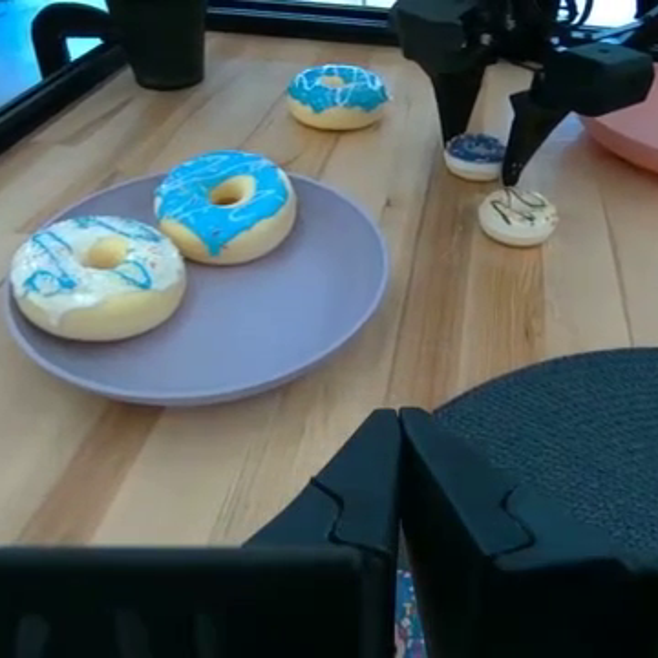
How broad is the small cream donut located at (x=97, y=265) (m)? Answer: About 0.081 m.
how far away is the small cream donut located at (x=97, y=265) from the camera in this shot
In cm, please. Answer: About 30.2 cm.
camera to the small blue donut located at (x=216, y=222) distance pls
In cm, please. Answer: About 32.6 cm.
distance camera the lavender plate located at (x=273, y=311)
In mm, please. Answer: About 315 mm.
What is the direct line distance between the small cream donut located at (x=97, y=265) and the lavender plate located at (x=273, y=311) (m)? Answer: About 0.092 m.
